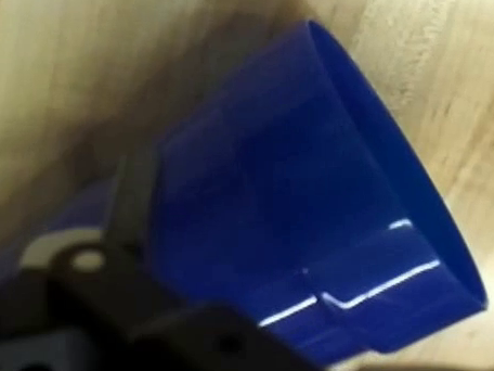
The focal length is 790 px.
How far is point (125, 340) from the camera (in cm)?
9.4
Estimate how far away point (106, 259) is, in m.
0.11
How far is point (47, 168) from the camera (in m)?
0.26
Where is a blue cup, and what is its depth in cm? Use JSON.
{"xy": [303, 226], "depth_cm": 17.3}
